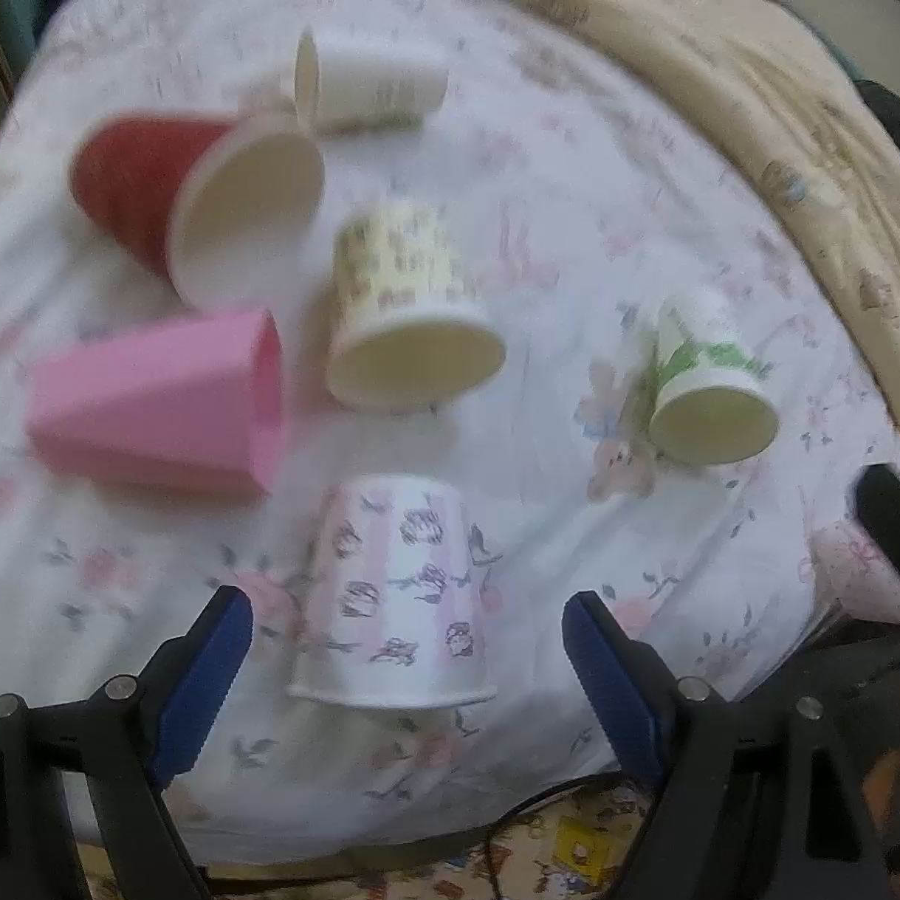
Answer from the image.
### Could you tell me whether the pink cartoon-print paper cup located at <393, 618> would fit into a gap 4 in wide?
Yes.

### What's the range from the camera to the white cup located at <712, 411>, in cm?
18.1 cm.

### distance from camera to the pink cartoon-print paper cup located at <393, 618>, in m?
It's roughly 0.123 m from the lens.

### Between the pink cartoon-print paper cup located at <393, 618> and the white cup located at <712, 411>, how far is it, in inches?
roughly 6.9 in

